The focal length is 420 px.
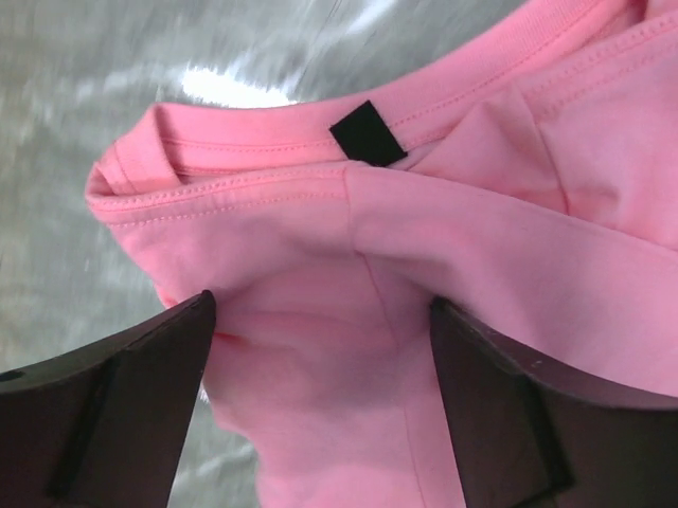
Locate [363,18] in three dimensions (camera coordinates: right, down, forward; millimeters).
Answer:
(8, -74, 127)

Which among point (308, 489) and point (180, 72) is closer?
point (180, 72)

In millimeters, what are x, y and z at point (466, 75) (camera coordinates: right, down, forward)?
(39, -55, 125)

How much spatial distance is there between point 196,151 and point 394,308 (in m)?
0.086

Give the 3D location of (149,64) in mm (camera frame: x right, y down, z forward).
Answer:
(-62, -63, 135)

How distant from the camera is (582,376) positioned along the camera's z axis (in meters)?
0.080

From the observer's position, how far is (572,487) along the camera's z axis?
0.208 ft

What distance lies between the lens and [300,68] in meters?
0.132

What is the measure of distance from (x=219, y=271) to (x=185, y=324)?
0.024 metres

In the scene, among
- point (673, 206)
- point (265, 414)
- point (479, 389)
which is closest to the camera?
point (479, 389)

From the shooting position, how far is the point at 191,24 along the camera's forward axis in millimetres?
131

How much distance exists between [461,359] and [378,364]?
43 mm

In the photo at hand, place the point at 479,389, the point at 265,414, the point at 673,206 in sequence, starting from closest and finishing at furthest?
the point at 479,389 < the point at 673,206 < the point at 265,414

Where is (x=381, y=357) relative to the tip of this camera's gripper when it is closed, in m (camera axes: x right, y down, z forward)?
(0.022, 0.019, 0.000)

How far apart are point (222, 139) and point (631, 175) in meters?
0.129

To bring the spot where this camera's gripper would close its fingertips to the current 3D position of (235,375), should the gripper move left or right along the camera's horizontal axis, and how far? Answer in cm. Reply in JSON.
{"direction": "left", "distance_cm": 3.2}

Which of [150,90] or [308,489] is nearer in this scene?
[150,90]

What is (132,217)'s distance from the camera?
0.445 ft

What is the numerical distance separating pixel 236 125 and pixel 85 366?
0.086 metres

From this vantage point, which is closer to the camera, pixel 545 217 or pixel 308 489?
pixel 545 217

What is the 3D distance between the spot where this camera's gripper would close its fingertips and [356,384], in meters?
0.032

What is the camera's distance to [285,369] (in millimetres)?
152

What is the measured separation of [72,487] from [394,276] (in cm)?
10.1

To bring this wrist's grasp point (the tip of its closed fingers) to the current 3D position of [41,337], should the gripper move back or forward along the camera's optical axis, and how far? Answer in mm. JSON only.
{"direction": "forward", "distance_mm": 19}

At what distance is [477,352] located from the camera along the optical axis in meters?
0.100

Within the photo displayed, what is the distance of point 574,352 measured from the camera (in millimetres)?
143

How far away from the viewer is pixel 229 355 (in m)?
0.154
